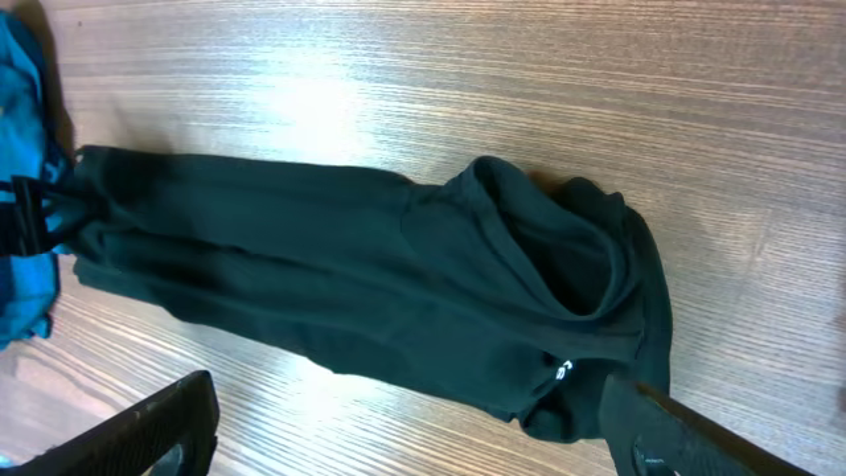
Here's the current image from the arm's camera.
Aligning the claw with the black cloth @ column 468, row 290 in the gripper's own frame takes 1.4 inches to the right and 3.6 inches down.
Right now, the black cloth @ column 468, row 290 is 8.6 inches from the gripper tips.
